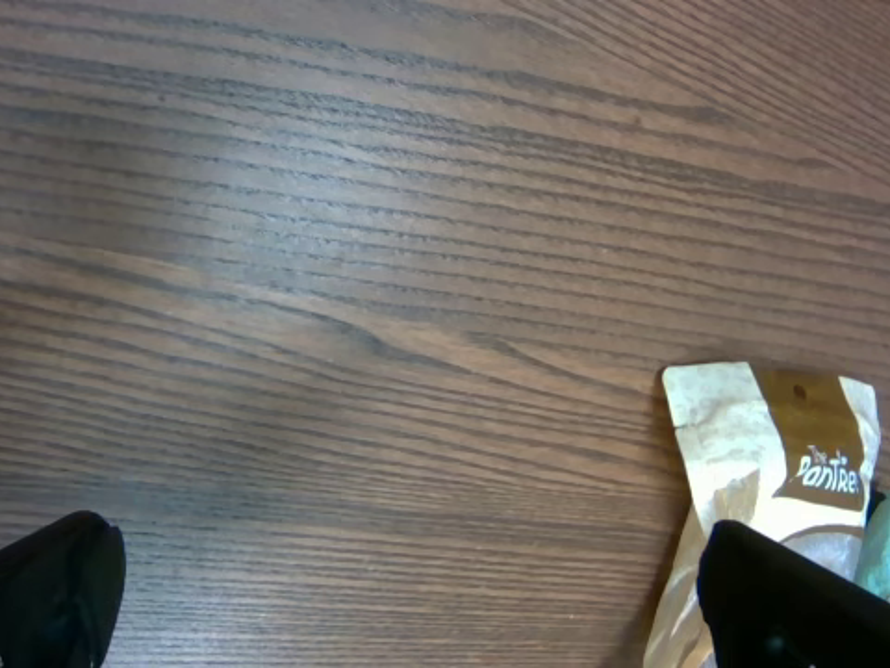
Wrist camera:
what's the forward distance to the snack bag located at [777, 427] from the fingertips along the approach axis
Roughly 0.144 meters.
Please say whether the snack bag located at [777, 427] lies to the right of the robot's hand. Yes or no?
Yes.
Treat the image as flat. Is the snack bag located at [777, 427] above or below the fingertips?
Above.
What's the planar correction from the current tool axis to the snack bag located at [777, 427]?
Right 0.163 meters, down 0.077 meters.
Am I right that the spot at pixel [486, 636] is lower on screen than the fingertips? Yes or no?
Yes.
